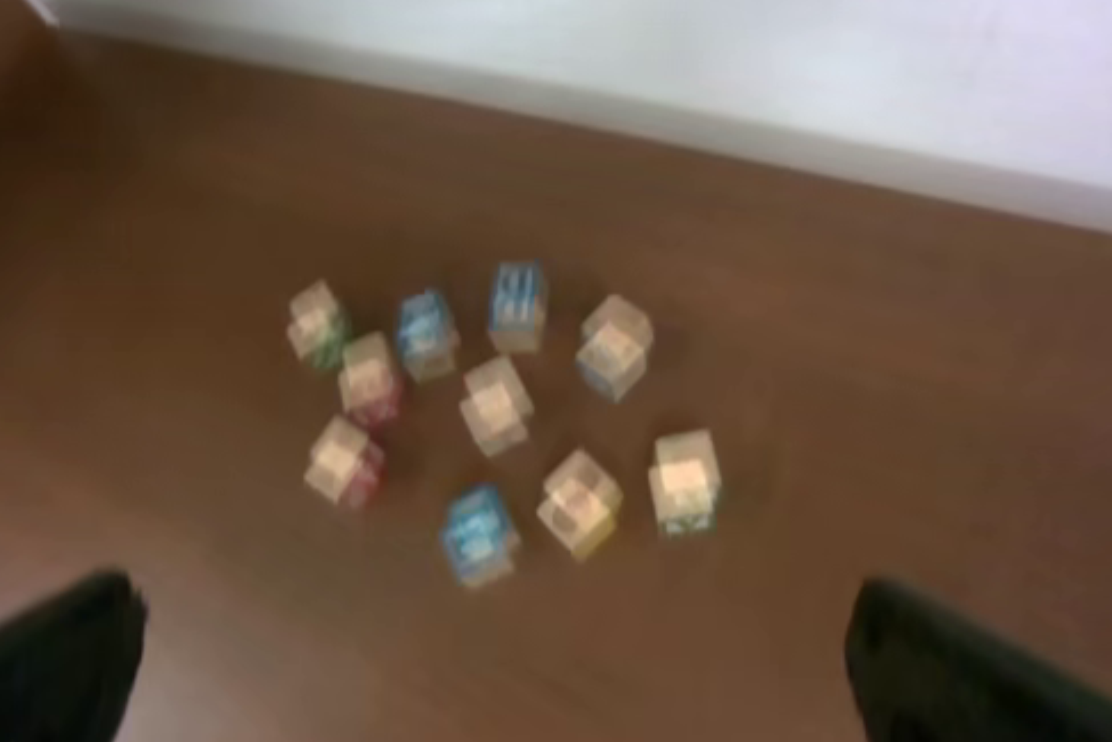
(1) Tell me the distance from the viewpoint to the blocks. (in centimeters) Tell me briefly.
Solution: Around 44.7 cm.
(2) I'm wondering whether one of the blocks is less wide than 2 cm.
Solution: No
